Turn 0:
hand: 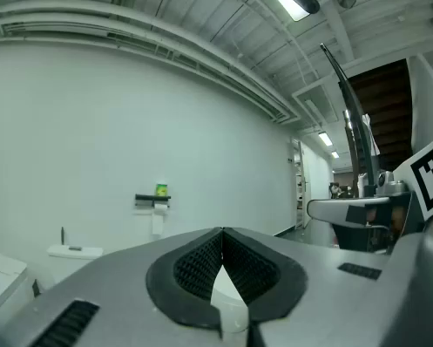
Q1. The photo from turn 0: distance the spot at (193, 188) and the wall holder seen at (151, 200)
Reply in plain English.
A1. Close to 0.42 m.

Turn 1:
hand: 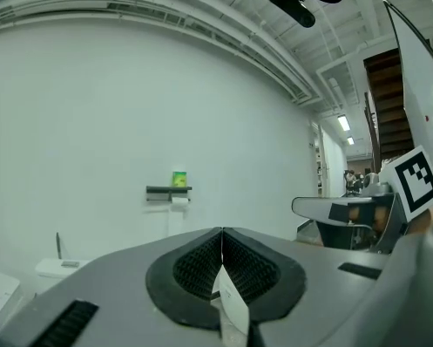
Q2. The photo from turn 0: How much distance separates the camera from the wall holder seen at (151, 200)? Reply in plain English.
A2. Around 1.08 m.

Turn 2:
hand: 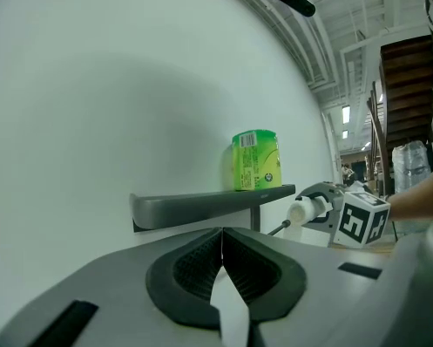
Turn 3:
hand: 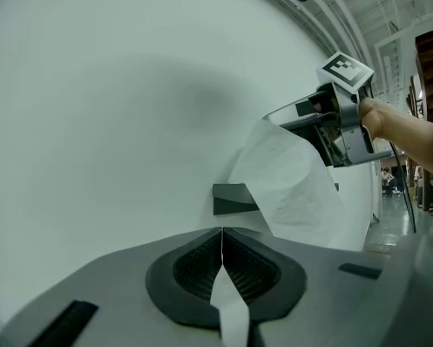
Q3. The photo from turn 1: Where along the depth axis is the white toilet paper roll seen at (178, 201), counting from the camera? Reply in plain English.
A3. Close to 0.83 m.

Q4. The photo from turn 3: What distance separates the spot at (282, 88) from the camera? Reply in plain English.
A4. 0.32 m from the camera.

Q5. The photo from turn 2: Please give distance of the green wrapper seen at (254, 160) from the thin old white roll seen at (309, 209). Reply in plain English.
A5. About 0.18 m apart.

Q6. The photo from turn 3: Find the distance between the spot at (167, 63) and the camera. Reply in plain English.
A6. It's roughly 0.18 m from the lens.

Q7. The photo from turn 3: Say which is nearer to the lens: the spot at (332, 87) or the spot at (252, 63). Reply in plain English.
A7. Pretty sure it's the spot at (332, 87).

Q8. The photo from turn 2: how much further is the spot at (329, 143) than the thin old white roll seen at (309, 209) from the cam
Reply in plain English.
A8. Estimated 1.85 m.

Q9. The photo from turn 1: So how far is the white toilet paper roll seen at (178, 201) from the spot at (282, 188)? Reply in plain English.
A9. Approximately 1.33 m.

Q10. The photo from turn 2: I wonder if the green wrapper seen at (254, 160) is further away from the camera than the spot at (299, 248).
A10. Yes.

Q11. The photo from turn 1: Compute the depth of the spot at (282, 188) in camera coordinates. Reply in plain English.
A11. Looks like 1.58 m.

